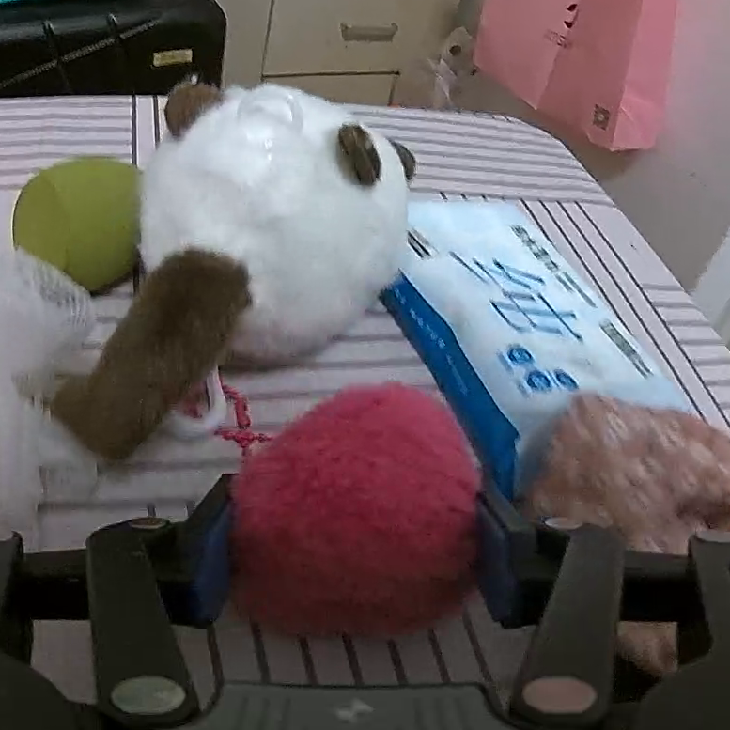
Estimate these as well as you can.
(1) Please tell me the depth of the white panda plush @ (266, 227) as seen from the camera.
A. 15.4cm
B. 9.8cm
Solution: A
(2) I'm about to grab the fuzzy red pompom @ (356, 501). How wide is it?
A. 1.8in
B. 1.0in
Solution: A
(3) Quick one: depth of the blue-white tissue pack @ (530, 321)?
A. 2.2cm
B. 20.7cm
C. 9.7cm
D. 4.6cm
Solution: B
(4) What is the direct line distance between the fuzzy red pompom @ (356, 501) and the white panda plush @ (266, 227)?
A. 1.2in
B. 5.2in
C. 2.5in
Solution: C
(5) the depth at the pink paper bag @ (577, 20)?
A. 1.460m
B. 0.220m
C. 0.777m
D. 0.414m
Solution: C
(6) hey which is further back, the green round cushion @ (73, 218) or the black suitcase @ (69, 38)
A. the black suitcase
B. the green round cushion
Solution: A
